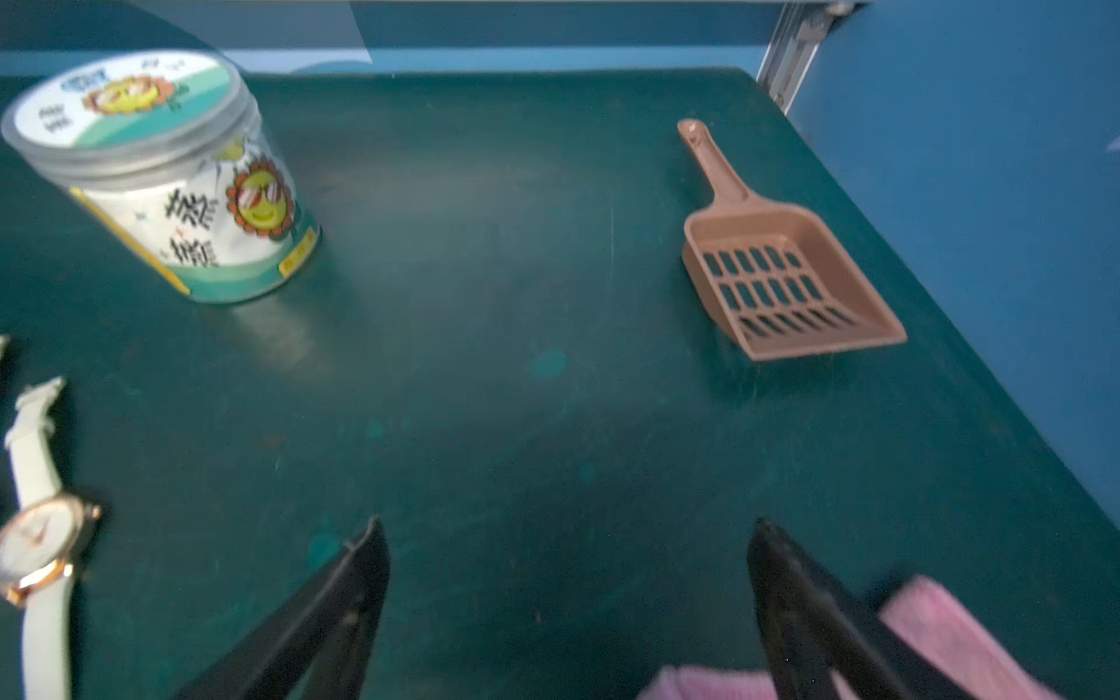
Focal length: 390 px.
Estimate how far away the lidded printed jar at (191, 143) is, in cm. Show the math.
Real size ~ 9.0 cm
Edges: (115, 235), (244, 81)
Size in pixels = sqrt((244 - 115)**2 + (235 - 81)**2) = 201 px
Distance = focal length * real size / size in pixels = 390 * 9.0 / 201 = 17.5 cm
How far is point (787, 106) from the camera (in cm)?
40.0
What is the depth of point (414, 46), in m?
0.38
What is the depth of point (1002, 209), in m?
0.24
